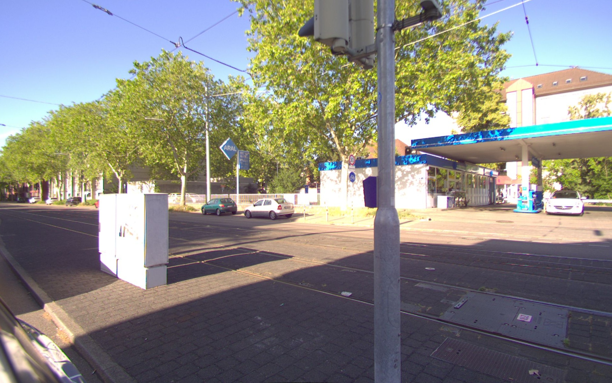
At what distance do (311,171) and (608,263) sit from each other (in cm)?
5428

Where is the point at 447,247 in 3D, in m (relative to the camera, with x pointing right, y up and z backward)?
(3.82, -1.45, -8.32)

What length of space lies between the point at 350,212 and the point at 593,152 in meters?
21.6

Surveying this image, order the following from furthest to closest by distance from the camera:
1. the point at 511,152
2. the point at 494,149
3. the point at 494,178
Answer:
the point at 494,178
the point at 511,152
the point at 494,149

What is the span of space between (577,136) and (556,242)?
42.9 feet

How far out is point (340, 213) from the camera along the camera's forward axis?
2128 cm

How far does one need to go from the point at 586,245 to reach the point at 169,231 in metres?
10.8

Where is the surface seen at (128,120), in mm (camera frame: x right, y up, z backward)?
(-15378, 6041, -28302)

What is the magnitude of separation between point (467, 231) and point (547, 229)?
10.2 ft

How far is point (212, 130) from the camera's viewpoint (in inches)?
1293

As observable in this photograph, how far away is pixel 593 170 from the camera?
41739 mm

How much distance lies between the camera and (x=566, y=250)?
798 cm

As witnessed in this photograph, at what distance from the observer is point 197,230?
12.9 meters

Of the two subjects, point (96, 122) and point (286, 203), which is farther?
point (96, 122)

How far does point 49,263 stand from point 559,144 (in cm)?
2801

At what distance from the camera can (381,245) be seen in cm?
872

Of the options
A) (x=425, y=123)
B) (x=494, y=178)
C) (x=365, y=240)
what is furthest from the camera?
(x=494, y=178)

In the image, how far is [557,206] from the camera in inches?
736

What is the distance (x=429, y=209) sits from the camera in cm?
2276

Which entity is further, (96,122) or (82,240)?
(96,122)

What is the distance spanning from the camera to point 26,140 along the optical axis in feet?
198

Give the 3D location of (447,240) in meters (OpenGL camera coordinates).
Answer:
(4.52, -1.51, -9.84)

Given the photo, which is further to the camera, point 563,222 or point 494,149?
point 494,149
